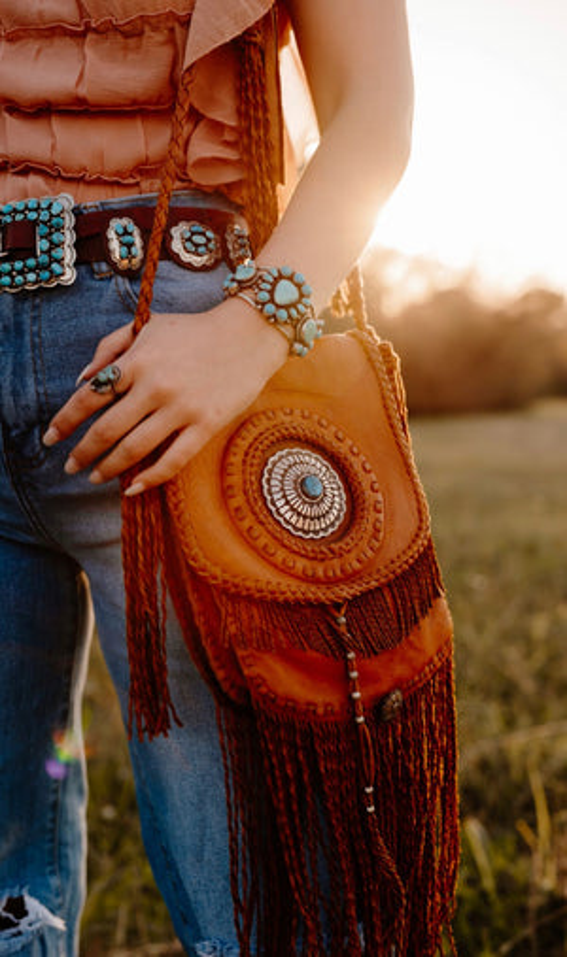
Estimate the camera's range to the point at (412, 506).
~863 millimeters

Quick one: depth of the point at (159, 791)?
~858 millimeters

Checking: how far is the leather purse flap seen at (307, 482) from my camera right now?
~828 millimeters

